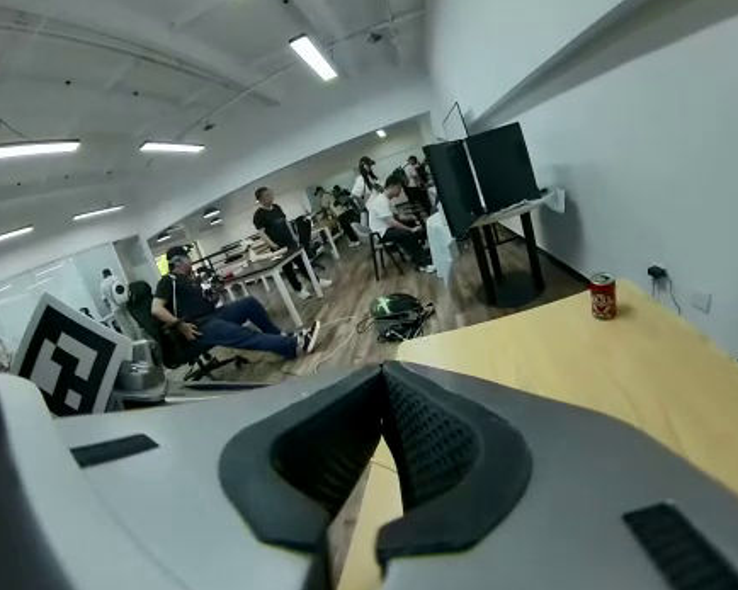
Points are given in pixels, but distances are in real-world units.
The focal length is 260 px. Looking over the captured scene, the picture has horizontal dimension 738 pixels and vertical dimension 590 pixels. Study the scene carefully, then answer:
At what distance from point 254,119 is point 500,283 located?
5.10 meters

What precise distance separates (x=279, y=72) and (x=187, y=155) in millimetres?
3354

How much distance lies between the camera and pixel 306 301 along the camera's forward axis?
137.60 inches

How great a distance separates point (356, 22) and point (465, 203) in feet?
10.25

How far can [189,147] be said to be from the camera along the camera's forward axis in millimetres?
3131

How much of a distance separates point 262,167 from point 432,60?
143.63 inches

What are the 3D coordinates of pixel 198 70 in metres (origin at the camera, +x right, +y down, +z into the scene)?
(-2.243, -2.639, 2.086)

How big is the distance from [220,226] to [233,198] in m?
0.82

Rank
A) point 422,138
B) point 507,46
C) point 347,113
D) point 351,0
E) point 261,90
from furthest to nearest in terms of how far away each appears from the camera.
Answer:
point 422,138, point 347,113, point 261,90, point 351,0, point 507,46

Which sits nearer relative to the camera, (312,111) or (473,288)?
(473,288)

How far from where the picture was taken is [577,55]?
2.114ft

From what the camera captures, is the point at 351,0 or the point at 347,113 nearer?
the point at 351,0

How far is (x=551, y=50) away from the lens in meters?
0.66

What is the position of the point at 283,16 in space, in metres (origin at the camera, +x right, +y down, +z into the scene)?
(-1.053, -3.014, 1.728)

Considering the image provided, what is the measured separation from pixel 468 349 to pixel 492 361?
0.07 metres

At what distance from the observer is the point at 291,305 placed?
8.971 feet

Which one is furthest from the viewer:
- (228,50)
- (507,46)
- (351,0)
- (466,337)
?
(228,50)

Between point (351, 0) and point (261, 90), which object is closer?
point (351, 0)

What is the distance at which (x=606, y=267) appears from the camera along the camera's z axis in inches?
47.31

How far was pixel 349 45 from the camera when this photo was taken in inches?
99.35

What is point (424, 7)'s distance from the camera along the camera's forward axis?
180.9 centimetres

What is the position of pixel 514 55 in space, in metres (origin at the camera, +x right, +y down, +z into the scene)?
(0.870, -1.371, 0.946)

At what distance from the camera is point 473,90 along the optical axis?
181.0 centimetres
